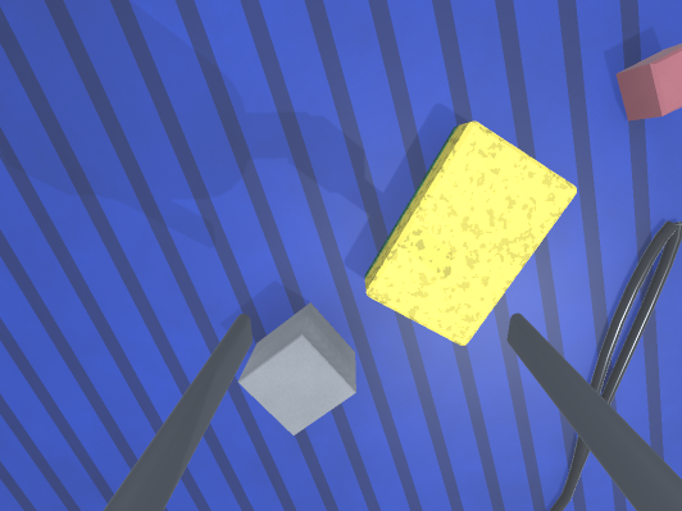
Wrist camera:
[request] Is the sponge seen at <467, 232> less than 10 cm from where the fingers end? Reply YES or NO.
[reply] YES
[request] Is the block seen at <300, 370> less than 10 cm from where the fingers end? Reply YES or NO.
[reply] YES
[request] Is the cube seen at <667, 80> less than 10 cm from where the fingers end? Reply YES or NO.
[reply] NO
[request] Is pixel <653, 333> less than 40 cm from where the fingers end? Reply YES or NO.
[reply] YES
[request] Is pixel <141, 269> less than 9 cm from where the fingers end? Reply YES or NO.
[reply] NO
